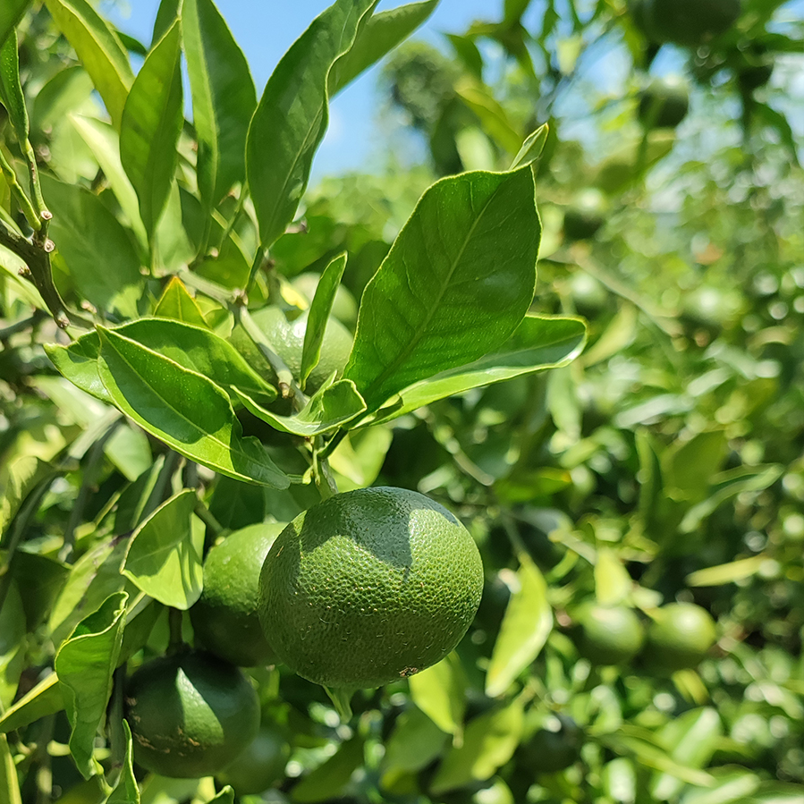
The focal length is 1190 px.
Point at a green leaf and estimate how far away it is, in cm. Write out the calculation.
Location: (448, 283)
Edge pixels: (366, 401), (528, 168)
Apparent span = sqrt((528 - 366)^2 + (401 - 168)^2) = 284 px
Real span ≈ 6.2 cm
Distance = focal length * real span / apparent span = 1190 * 6.2 / 284 = 26.0 cm
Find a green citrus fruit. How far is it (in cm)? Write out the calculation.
Location: (369, 588)
Edge pixels: (264, 629), (475, 546)
Apparent span = sqrt((475 - 264)^2 + (629 - 546)^2) = 227 px
Real span ≈ 5.2 cm
Distance = focal length * real span / apparent span = 1190 * 5.2 / 227 = 27.3 cm
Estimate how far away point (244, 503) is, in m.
0.355
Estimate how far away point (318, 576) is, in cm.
26.7
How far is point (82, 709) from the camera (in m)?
0.270
